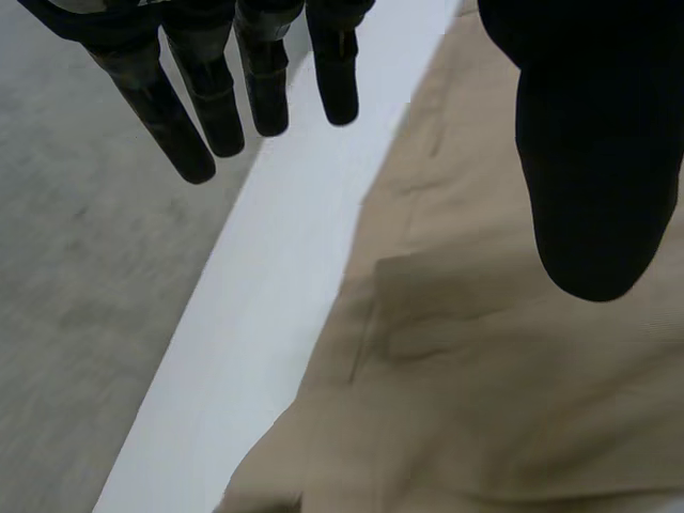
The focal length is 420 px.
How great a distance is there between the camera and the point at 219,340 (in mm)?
441

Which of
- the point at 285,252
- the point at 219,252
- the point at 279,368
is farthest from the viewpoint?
the point at 219,252

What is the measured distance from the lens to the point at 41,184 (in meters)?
0.482

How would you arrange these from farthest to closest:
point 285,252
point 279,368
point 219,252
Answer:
point 219,252 → point 285,252 → point 279,368

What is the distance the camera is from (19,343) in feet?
1.441

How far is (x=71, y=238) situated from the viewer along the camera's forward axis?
1.613 ft

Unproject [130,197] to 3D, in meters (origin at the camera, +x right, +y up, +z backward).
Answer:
(-0.280, 0.083, -0.551)

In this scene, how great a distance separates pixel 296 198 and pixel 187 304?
0.224 metres

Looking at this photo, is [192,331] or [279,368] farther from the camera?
[192,331]

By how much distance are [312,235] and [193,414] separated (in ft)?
0.675

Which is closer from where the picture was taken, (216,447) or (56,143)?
(216,447)

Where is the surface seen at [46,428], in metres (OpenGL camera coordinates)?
(-0.314, -0.178, -0.440)

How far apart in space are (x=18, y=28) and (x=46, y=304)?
33.3cm

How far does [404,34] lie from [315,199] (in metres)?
0.221

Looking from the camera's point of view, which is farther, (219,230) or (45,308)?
(219,230)

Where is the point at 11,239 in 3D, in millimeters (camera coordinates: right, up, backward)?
(-361, 22, -452)

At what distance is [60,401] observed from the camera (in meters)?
0.453

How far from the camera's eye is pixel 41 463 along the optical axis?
0.431 m

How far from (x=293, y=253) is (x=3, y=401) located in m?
0.330

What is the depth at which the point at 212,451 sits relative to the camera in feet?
1.128

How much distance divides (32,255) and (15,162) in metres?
0.108

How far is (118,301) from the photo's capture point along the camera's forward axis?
20.19 inches

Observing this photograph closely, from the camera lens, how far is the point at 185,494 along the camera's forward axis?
341 mm
